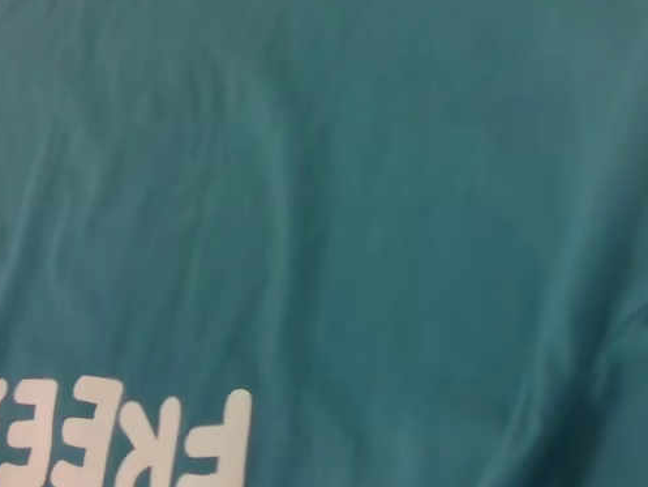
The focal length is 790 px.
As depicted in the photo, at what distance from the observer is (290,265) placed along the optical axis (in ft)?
1.133

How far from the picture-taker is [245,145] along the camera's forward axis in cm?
38.8

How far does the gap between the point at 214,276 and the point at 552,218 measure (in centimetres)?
15.8

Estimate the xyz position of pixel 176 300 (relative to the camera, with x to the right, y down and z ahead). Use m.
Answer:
(-0.069, 0.027, 0.374)

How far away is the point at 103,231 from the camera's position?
1.374 feet

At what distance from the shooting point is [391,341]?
1.000 feet

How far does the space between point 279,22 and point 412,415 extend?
0.719ft

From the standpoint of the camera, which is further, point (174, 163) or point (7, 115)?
point (7, 115)

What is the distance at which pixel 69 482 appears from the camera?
0.367 meters

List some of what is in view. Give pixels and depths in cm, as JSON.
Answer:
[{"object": "shirt", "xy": [331, 152], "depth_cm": 35.8}]

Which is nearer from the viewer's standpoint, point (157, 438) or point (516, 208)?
point (516, 208)

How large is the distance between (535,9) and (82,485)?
286 millimetres

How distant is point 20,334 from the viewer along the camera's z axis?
0.422 metres

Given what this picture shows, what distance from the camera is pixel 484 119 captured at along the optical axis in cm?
32.1

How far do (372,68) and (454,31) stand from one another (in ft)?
0.133

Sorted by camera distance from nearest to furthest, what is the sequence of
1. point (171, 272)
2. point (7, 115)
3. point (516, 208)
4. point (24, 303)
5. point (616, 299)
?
point (616, 299)
point (516, 208)
point (171, 272)
point (24, 303)
point (7, 115)

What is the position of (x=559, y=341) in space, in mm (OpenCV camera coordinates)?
(78, 32, 257)

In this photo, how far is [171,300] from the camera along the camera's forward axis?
37.5cm
